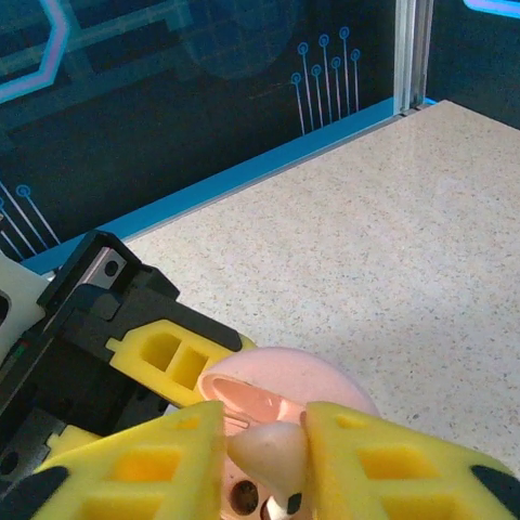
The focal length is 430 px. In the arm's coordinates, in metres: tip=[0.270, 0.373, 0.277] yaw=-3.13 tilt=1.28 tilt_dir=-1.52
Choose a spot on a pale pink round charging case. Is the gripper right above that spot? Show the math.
Pale pink round charging case: at (263, 385)
Going straight down, the gripper lands at: (265, 421)
Error right in the image ≈ 0.000 m
Error up in the image ≈ 0.007 m
Image right, in the arm's axes = (cos(yaw), sin(yaw)) = (cos(-3.13), sin(-3.13)) = (-1.000, -0.012)
Image up, in the arm's axes = (-sin(yaw), cos(yaw)) = (0.012, -1.000)
Move = error right × image right + error up × image up = 0.000 × (-1.000, -0.012) + 0.007 × (0.012, -1.000) = (0.000, -0.007) m
Goal = tip + move = (0.270, 0.373) + (0.000, -0.007) = (0.270, 0.366) m
Distance to move = √(0.000² + (-0.007)²) = 0.007 m
Lined up (within 0.02 m)? 0.007 < 0.02, so yes
